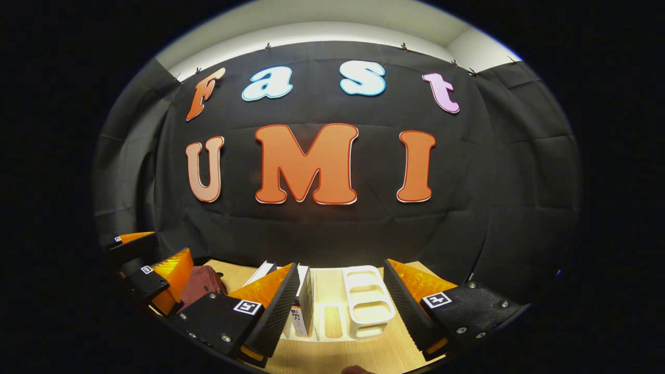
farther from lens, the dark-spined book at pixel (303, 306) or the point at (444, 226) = the point at (444, 226)
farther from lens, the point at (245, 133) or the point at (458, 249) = the point at (458, 249)
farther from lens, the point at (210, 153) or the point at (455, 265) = the point at (455, 265)
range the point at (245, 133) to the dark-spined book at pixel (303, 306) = 63.6 cm
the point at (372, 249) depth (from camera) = 61.4 cm
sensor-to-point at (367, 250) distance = 61.4 cm
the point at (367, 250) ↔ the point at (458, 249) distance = 49.5 cm
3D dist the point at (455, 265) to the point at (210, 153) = 132.2 cm
